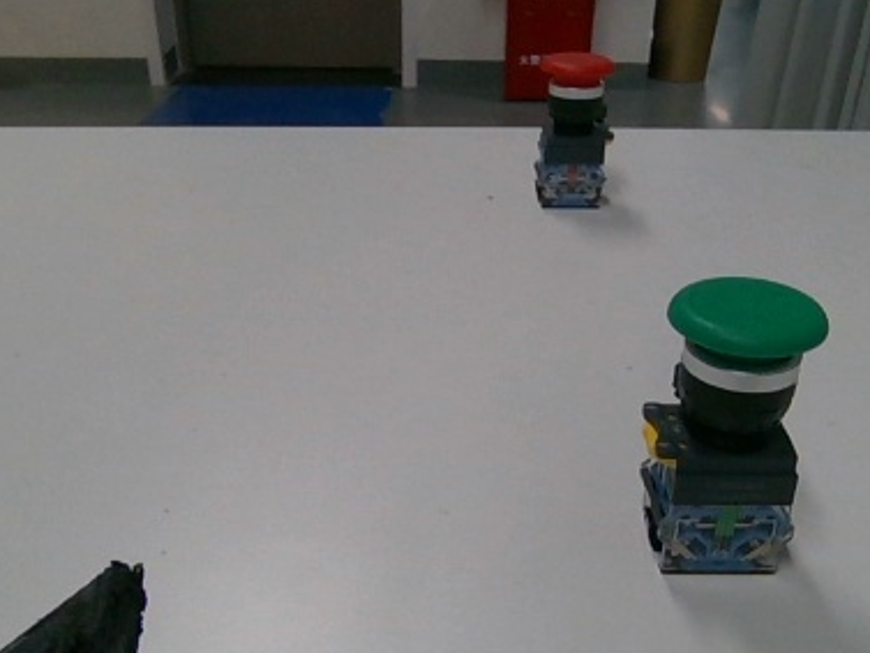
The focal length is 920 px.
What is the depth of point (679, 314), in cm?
22.2
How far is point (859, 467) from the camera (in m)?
0.30
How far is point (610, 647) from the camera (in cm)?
23.1
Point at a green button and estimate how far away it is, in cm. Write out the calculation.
Pixel: (735, 317)
Edge pixels: (670, 318), (825, 318)
Size in pixels = 825 - 670 = 155 px
Actual size ≈ 3.6 cm
Depth = focal length * actual size / size in pixels = 920 * 3.6 / 155 = 21.4 cm
